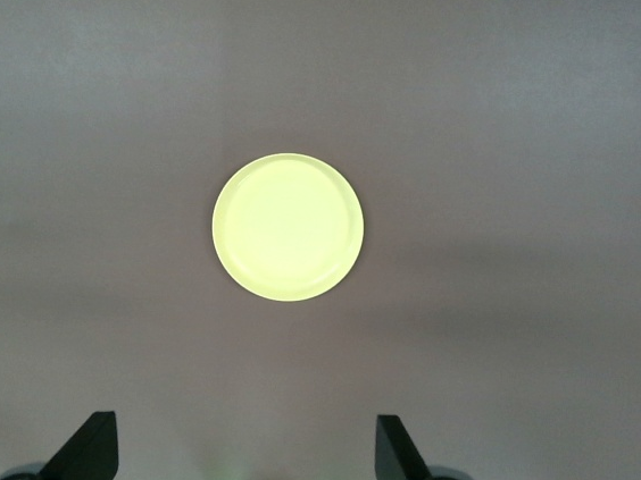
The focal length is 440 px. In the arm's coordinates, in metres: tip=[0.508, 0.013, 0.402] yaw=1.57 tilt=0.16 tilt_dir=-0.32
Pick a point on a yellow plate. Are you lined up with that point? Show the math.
Yellow plate: pixel (289, 218)
Where the gripper would land: (284, 227)
Offset right in the image ≈ 0.006 m
Offset up in the image ≈ 0.011 m
Image right, in the arm's axes = (cos(yaw), sin(yaw)) = (cos(1.57), sin(1.57)) = (0.001, 1.000)
Image up, in the arm's axes = (-sin(yaw), cos(yaw)) = (-1.000, 0.001)
Move = offset right × image right + offset up × image up = 0.006 × (0.001, 1.000) + 0.011 × (-1.000, 0.001) = (-0.011, 0.006) m
Goal = tip + move = (0.508, 0.013) + (-0.011, 0.006) = (0.497, 0.019) m
Distance to move = √((-0.011)² + 0.006²) = 0.013 m
Lined up (within 0.02 m)? 0.013 < 0.02, so yes
